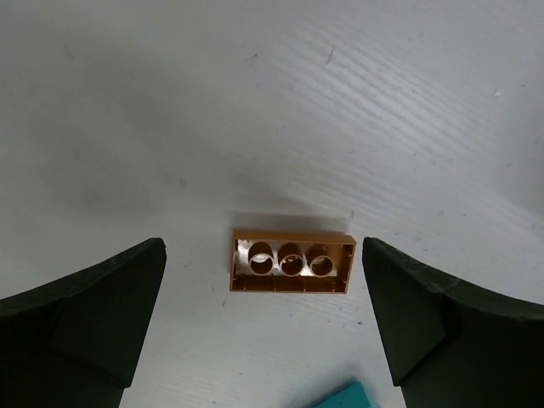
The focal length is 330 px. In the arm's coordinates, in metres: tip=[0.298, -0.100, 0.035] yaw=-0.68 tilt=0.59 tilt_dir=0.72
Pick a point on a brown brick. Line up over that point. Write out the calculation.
Brown brick: pixel (292, 262)
Going straight down, the gripper lands at: (257, 223)
Offset right in the picture ≈ 0.018 m
Offset up in the picture ≈ -0.022 m
Picture right, in the arm's axes = (cos(yaw), sin(yaw)) = (cos(-0.68), sin(-0.68)) = (0.778, -0.629)
Picture up, in the arm's axes = (-sin(yaw), cos(yaw)) = (0.629, 0.778)
Move = offset right · picture right + offset up · picture up = 0.018 · (0.778, -0.629) + (-0.022) · (0.629, 0.778) = (0.000, -0.028) m
Target = tip + move = (0.298, -0.100) + (0.000, -0.028) = (0.298, -0.128) m
Distance to move = √(0.000² + (-0.028)²) = 0.028 m
Already lined up (within 0.02 m)? 0.028 ≥ 0.02, so no
